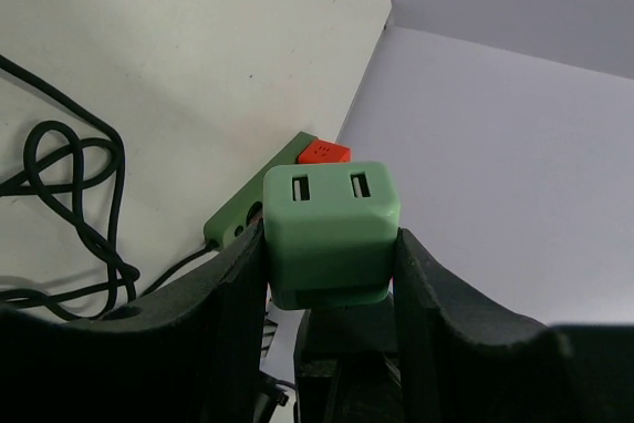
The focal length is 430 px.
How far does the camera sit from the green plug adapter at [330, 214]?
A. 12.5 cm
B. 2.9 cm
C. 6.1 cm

A

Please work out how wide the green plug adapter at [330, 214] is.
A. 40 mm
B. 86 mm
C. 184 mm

A

